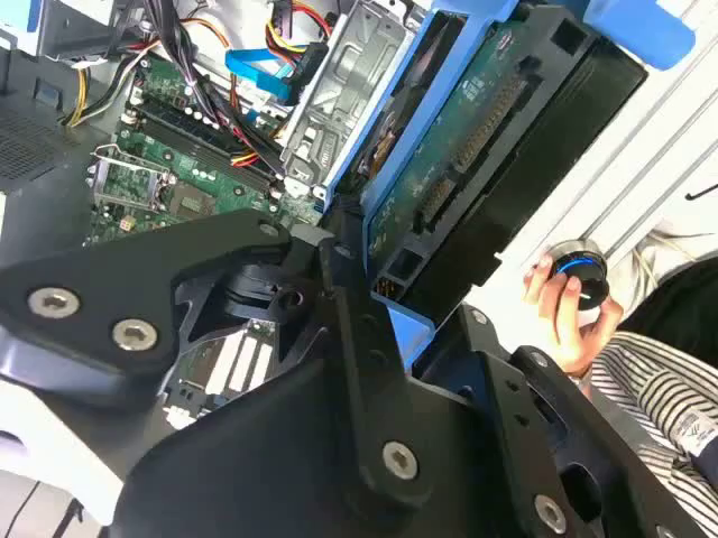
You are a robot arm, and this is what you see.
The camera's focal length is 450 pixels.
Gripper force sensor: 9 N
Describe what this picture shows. A black robot gripper reaches over an opened computer with a green circuit board, colored cables and a blue-framed drive, while a person in a striped sleeve holds a round black knob-like device nearby.
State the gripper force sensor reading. The gripper force sensor reads 9 N.
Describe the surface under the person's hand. It is a white surface with some long straight lines on it.
For the spot at (192, 26) and the point at (471, 168), whose distance to the camera is larger? spot at (192, 26)
From the camera, how far is the spot at (572, 429) in millimetres? A rough figure will do. Digits only. 99
